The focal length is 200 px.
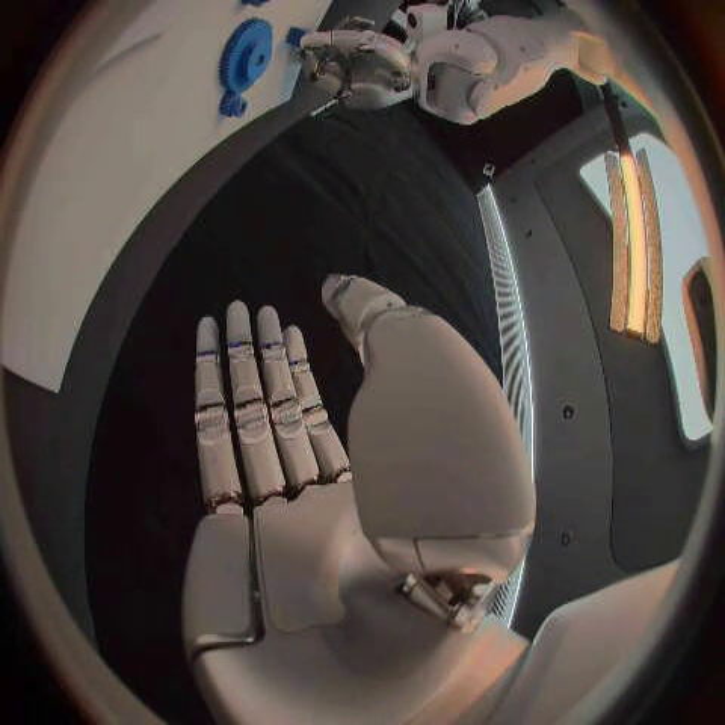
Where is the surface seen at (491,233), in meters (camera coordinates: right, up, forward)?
(1.414, 1.089, 1.709)

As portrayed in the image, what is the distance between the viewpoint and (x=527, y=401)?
1.22 meters

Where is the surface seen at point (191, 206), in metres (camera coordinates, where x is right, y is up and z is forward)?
(-0.195, 0.147, 0.165)

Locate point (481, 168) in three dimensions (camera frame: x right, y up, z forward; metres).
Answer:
(1.617, 2.031, 1.910)

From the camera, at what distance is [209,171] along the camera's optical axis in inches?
6.43

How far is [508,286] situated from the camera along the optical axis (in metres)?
1.50

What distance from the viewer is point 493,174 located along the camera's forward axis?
6.297 ft

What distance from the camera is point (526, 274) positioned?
1.43 meters

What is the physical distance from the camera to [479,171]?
1.93m

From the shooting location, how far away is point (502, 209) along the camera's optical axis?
5.885 ft

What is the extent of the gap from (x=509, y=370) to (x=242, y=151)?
5.586 feet

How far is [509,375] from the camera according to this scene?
1258mm

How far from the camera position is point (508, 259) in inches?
63.64
